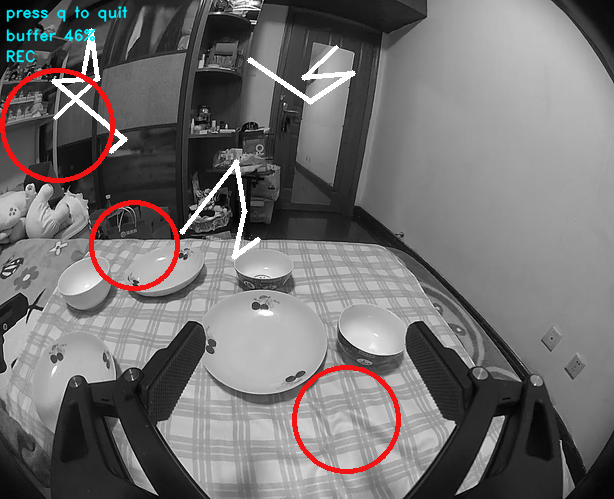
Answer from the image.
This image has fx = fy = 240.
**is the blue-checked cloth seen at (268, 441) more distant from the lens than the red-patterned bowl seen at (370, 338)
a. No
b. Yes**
a

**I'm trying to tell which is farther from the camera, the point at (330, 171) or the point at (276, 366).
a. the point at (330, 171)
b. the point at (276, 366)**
a

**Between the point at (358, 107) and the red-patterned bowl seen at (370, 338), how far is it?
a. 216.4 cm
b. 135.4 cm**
a

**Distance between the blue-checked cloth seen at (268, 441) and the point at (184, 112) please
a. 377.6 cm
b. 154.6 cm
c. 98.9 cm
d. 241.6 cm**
b

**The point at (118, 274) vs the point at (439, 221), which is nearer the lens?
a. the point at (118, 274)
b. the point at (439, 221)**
a

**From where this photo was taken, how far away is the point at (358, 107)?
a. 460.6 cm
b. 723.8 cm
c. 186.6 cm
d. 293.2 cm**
c

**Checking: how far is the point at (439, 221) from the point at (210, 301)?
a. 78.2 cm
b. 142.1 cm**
b

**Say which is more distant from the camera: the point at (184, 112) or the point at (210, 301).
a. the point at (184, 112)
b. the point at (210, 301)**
a

